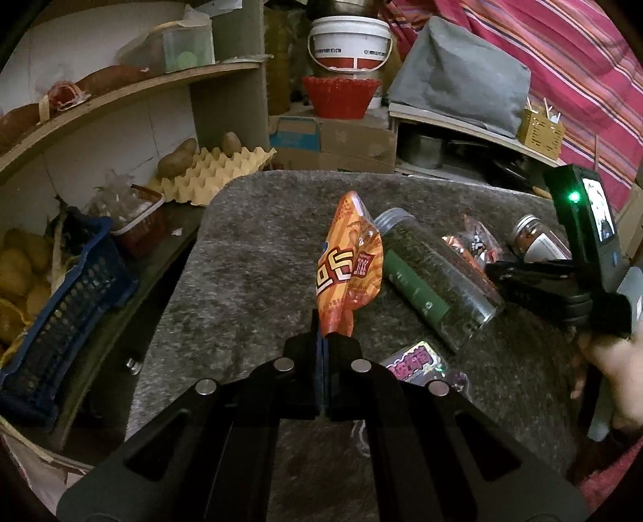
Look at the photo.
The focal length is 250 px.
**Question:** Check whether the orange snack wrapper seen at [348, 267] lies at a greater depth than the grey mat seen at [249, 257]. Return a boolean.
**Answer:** False

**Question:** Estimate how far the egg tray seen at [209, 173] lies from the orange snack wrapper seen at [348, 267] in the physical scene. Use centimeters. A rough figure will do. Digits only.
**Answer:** 56

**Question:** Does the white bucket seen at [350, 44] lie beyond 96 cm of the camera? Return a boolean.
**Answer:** False

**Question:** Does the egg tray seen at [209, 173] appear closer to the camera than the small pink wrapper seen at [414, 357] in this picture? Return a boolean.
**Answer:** False

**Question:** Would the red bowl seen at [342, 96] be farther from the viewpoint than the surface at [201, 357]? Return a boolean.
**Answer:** True

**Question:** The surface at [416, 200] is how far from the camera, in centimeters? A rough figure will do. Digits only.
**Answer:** 31

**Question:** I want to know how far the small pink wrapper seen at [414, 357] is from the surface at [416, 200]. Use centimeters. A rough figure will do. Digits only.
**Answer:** 22

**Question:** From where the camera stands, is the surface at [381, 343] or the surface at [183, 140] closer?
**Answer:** surface at [381, 343]

